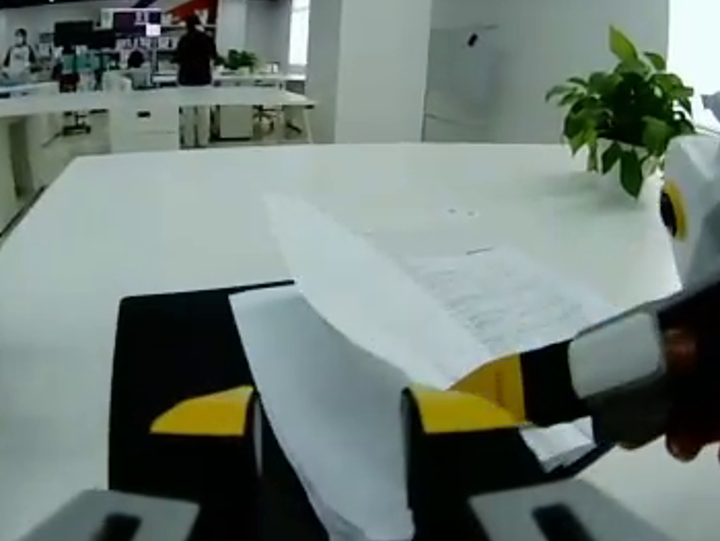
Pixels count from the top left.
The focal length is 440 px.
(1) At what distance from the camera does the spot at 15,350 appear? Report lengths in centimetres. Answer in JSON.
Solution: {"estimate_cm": 28.6}
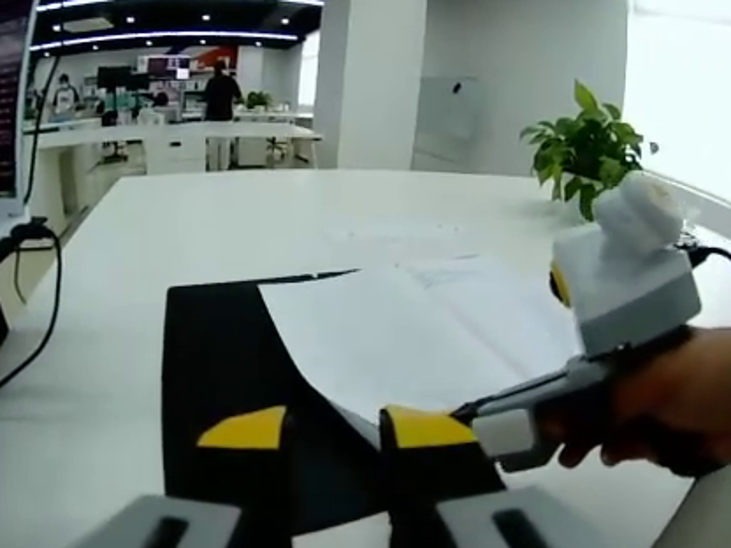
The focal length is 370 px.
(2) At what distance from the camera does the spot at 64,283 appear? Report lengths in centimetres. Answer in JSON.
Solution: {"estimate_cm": 36.0}
